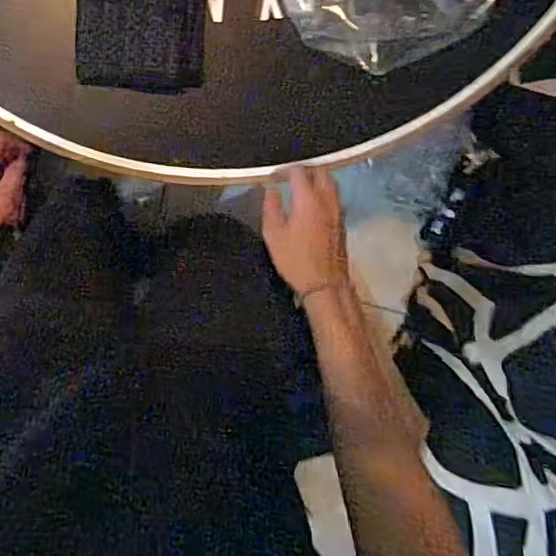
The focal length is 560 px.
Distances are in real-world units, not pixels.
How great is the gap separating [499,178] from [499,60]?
1.835 ft

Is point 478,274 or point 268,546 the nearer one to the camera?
point 268,546

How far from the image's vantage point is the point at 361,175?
1197mm

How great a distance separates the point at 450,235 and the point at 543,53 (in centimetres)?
39.1

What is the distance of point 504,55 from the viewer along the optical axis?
67.0 centimetres

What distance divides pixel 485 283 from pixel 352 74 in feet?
2.371

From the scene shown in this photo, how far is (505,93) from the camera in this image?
116.6cm

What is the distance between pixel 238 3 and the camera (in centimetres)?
59.0

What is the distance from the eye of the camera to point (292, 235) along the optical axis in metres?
0.561

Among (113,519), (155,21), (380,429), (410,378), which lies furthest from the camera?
(410,378)

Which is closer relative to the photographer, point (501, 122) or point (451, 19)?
point (451, 19)

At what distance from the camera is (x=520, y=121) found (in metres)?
1.152

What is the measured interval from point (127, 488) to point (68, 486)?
0.145 ft

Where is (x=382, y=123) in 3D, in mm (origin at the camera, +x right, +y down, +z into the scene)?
(115, -177, 646)

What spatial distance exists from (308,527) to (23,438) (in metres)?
0.222

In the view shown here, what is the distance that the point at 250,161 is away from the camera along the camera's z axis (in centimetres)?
63.8

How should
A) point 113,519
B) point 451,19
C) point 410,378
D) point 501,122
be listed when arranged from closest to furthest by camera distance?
1. point 113,519
2. point 451,19
3. point 501,122
4. point 410,378

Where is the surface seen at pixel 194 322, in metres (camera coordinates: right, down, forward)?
(-0.079, 0.038, 0.522)

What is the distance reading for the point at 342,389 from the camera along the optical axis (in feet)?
1.670

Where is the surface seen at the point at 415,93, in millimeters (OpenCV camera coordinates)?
(153, -211, 649)

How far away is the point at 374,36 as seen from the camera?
2.005ft

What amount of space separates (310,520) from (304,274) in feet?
0.654

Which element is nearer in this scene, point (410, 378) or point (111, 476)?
point (111, 476)
